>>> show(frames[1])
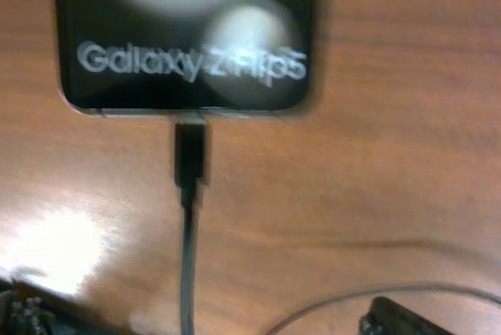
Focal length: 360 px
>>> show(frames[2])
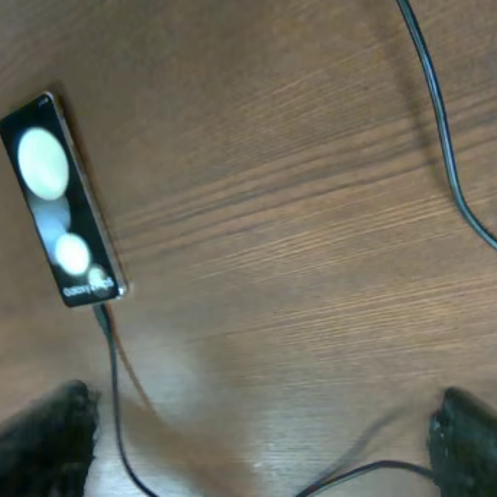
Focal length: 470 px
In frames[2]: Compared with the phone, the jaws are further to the right in the image.
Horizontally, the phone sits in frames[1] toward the left.
